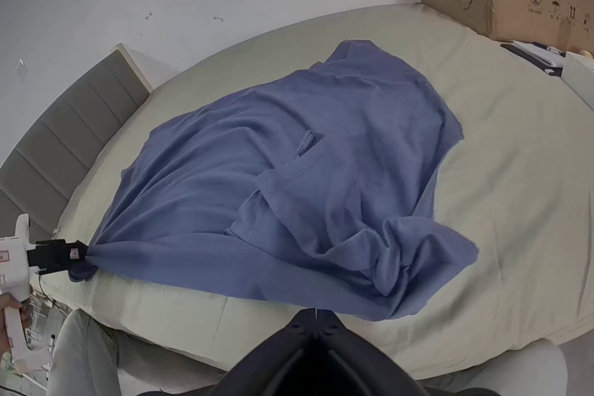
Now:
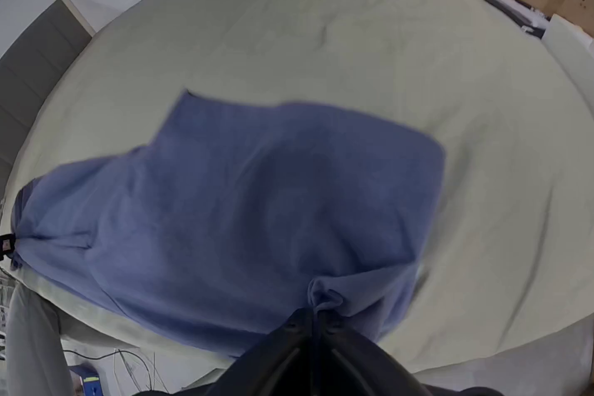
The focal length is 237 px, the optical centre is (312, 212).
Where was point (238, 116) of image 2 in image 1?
[360, 166]
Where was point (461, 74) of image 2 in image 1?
[512, 126]
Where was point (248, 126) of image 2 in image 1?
[372, 174]
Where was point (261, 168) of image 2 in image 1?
[393, 205]
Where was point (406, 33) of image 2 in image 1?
[466, 97]
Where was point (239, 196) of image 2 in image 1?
[380, 226]
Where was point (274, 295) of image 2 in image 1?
[422, 297]
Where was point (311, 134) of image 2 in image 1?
[424, 179]
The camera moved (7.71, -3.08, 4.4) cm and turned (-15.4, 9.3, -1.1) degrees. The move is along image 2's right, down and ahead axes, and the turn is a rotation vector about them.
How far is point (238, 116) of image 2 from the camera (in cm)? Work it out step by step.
Same point in image 1: (360, 166)
Lens distortion: too large to triangulate
Depth ≈ 18.6 cm
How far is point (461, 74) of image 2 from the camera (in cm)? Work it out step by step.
Same point in image 1: (512, 126)
Lens distortion: too large to triangulate
Depth ≈ 17.6 cm
